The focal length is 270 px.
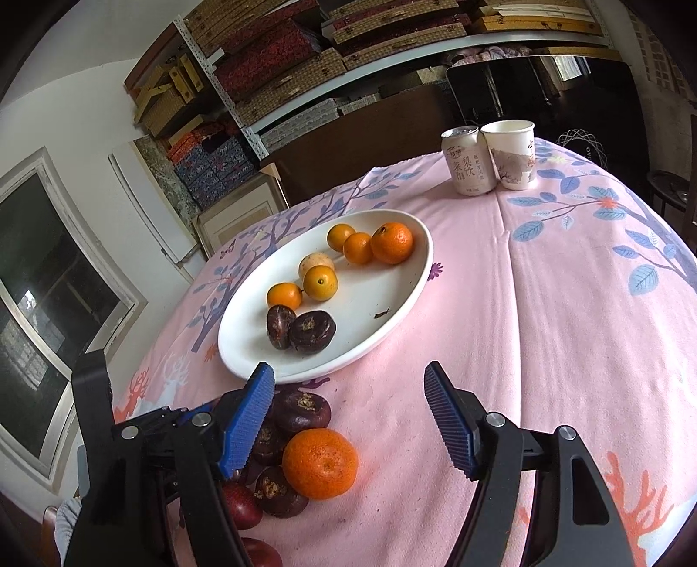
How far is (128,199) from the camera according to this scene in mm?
1017

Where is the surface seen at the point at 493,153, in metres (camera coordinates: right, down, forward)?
(0.183, -0.184, 0.272)

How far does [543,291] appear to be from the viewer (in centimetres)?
17.2

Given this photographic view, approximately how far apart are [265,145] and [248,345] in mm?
1195

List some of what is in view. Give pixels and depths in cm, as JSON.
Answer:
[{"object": "chestnuts", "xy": [300, 410], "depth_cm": 17.2}, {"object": "drink can", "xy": [468, 161], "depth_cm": 28.8}, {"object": "paper cup", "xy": [512, 153], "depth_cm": 24.6}]

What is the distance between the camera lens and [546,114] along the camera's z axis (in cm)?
123.9

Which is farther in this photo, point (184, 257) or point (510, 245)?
point (184, 257)

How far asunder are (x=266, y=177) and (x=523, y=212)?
45.84 inches

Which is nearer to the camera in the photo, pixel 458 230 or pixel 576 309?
pixel 576 309

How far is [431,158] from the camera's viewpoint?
477 millimetres

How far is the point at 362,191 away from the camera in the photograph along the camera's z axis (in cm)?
49.2

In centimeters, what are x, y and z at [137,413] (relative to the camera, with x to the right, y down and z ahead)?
(-34.9, 19.1, 30.6)

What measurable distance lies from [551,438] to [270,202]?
51.80 inches

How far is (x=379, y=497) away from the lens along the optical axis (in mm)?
130

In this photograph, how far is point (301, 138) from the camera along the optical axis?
103.7cm

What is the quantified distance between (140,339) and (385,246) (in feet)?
4.408

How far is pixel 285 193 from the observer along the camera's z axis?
119.1 cm
